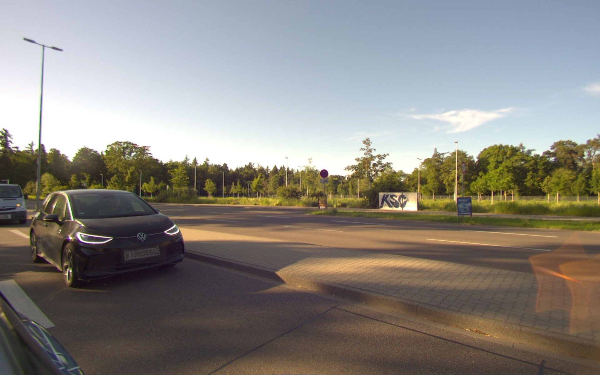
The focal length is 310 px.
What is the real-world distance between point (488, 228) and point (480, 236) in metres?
3.56

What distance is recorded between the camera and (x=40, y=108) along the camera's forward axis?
22998mm

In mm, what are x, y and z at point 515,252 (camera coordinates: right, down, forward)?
(5176, 1493, 7316)

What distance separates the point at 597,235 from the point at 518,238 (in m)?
3.67

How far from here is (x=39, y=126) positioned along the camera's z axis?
22.9 meters

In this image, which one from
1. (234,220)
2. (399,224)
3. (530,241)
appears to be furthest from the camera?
(234,220)

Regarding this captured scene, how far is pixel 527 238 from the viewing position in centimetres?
949

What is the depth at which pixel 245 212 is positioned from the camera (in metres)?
25.7

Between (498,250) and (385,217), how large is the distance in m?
10.6

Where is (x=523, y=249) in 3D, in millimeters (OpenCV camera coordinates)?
(5570, 1497, 7620)

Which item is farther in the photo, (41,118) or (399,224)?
(41,118)

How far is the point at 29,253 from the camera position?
6991mm

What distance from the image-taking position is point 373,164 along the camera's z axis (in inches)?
1149

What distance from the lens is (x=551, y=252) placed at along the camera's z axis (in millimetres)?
7242

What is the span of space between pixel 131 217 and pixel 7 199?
14.6 metres

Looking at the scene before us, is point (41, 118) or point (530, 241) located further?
point (41, 118)

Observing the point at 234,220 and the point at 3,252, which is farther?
the point at 234,220

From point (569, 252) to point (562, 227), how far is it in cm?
710

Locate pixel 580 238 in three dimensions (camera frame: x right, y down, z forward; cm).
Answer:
(885, 159, 970)

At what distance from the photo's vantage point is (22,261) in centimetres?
696

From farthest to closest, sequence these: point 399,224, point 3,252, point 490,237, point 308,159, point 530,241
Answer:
1. point 308,159
2. point 399,224
3. point 490,237
4. point 530,241
5. point 3,252

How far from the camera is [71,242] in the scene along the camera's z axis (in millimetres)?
5346

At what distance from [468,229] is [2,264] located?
46.6 feet
